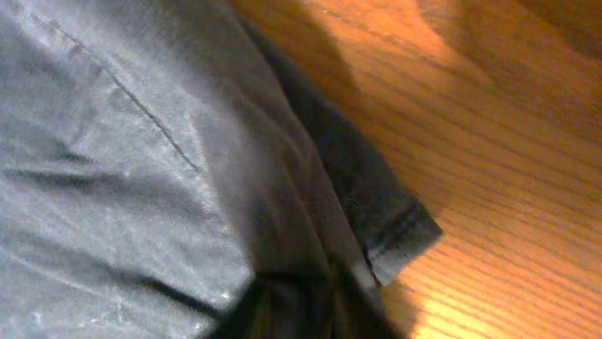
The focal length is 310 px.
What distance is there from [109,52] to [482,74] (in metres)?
0.118

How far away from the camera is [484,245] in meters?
0.114

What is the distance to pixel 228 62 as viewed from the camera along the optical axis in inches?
3.52

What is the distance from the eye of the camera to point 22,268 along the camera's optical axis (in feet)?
0.360

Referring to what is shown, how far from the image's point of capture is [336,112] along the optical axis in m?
0.097

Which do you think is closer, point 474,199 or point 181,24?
point 181,24

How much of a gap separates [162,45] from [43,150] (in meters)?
0.055

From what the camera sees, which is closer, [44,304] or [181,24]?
[181,24]

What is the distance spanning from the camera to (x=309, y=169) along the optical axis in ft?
0.311

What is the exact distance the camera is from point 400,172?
0.108 meters

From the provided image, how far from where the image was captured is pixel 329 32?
97 mm

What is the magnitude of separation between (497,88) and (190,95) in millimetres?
98

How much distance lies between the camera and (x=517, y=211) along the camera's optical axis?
0.360 feet

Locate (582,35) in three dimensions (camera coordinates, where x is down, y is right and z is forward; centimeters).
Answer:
(-4.1, 8.9, 9.4)

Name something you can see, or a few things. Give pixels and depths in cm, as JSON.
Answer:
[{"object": "shorts", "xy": [141, 169], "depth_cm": 10.1}]

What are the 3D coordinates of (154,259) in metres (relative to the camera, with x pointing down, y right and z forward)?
(0.032, -0.051, 0.107)

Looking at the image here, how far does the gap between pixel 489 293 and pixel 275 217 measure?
0.302ft
